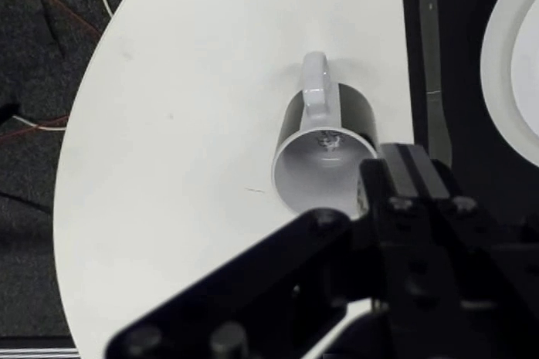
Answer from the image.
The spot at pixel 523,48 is 2.2cm above the tabletop.
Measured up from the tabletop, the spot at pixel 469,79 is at 0.0cm.
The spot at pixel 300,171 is 9.4cm above the tabletop.
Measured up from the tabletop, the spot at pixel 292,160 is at 9.7cm.
